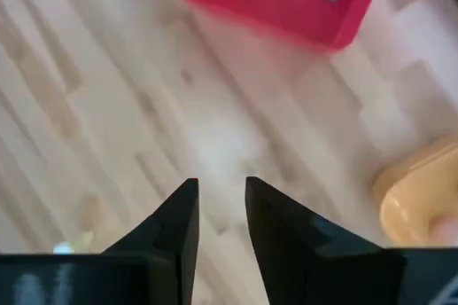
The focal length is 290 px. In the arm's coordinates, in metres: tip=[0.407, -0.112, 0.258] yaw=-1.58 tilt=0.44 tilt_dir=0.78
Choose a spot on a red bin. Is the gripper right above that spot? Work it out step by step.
Red bin: at (317, 18)
Where the gripper would land: (276, 149)
Gap right in the picture ≈ 0.044 m
Gap up in the picture ≈ 0.151 m
Picture right, in the arm's axes = (cos(yaw), sin(yaw)) = (cos(-1.58), sin(-1.58)) = (-0.009, -1.000)
Picture up, in the arm's axes = (-sin(yaw), cos(yaw)) = (1.000, -0.009)
Move = gap right × picture right + gap up × picture up = 0.044 × (-0.009, -1.000) + 0.151 × (1.000, -0.009) = (0.151, -0.045) m
New position = tip + move = (0.407, -0.112) + (0.151, -0.045) = (0.558, -0.157) m
Length of the move = √(0.151² + (-0.045)²) = 0.158 m
Lined up (within 0.02 m)? 0.158 ≥ 0.02, so no
